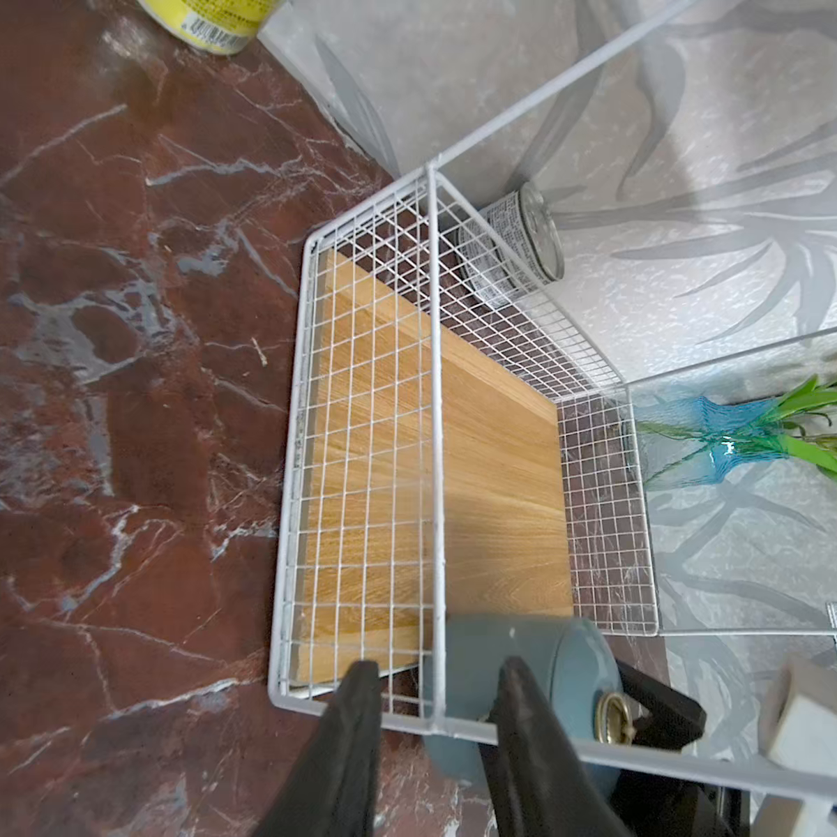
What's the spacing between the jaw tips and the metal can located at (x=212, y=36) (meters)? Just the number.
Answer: 0.254
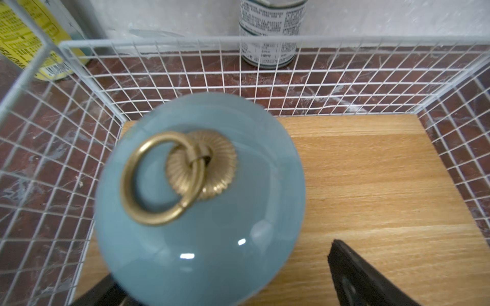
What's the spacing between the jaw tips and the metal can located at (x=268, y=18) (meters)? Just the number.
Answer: 0.187
